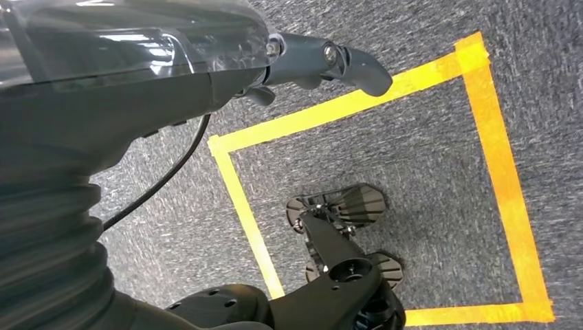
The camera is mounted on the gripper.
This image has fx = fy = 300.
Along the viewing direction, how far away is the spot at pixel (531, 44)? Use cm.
51 centimeters.
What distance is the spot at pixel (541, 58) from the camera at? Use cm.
51 centimeters.
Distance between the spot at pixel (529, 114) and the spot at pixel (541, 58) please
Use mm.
98 millimeters.
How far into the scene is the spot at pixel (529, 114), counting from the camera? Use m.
0.54 meters.
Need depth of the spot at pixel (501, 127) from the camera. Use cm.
56 centimeters.
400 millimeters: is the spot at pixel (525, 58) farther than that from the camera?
Yes.
